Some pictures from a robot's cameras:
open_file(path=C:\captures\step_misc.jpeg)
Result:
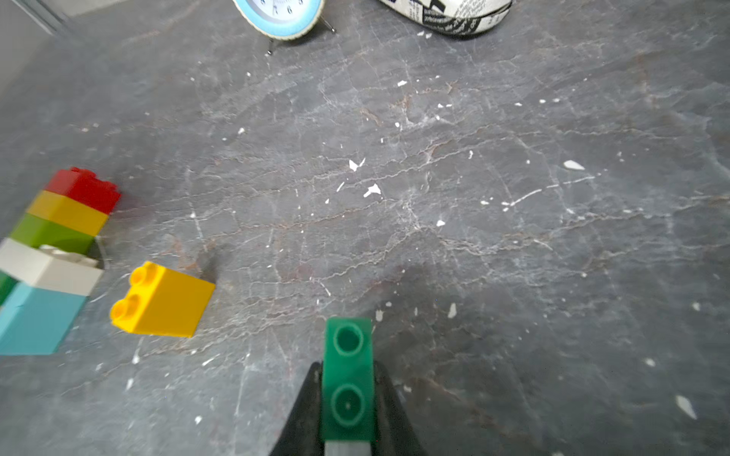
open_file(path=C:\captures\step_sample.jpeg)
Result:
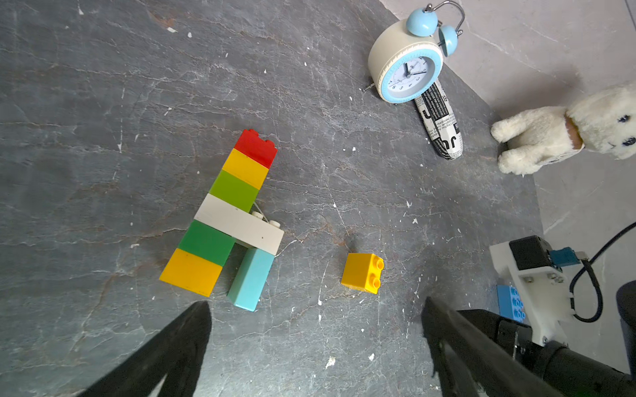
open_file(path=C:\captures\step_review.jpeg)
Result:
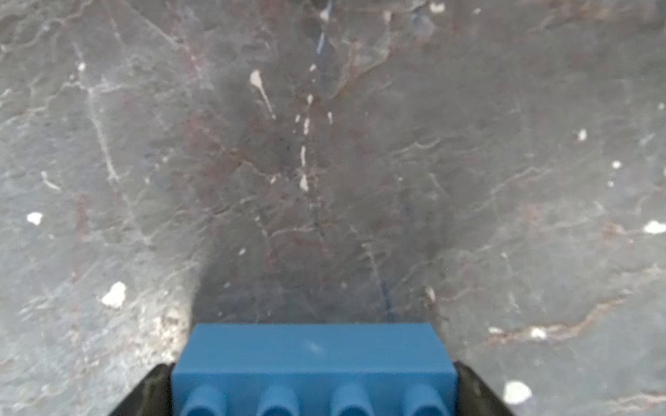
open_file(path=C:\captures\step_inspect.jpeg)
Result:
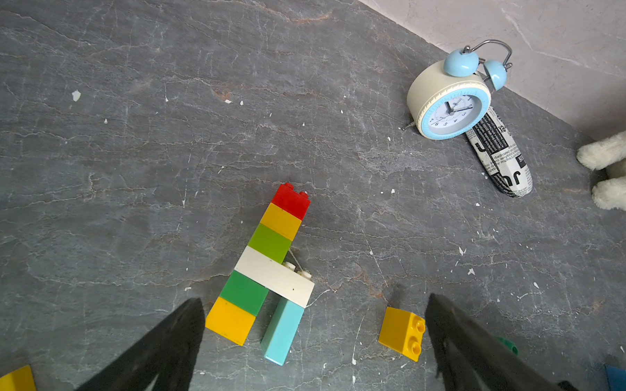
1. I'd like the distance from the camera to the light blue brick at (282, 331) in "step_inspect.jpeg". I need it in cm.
About 18.2 cm
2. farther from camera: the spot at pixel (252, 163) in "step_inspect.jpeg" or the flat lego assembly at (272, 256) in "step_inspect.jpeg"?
The spot at pixel (252, 163) in "step_inspect.jpeg"
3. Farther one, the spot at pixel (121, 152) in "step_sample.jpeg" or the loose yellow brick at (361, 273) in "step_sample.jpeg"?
The loose yellow brick at (361, 273) in "step_sample.jpeg"
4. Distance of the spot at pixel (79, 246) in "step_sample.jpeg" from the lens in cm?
About 14.3 cm
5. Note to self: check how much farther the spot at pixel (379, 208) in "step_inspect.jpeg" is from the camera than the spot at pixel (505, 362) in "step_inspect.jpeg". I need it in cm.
About 21.0 cm
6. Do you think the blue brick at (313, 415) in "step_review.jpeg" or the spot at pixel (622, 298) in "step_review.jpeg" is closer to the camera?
The blue brick at (313, 415) in "step_review.jpeg"
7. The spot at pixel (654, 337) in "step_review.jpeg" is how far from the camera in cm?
About 11.5 cm
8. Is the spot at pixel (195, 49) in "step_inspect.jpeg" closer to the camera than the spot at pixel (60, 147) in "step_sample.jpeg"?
Nope
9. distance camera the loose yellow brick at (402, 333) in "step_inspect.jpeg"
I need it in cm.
About 20.9 cm
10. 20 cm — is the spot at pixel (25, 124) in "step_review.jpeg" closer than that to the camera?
Yep
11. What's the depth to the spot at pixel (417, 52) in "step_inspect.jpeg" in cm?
About 38.0 cm
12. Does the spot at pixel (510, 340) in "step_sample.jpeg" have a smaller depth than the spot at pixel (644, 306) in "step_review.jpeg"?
Nope
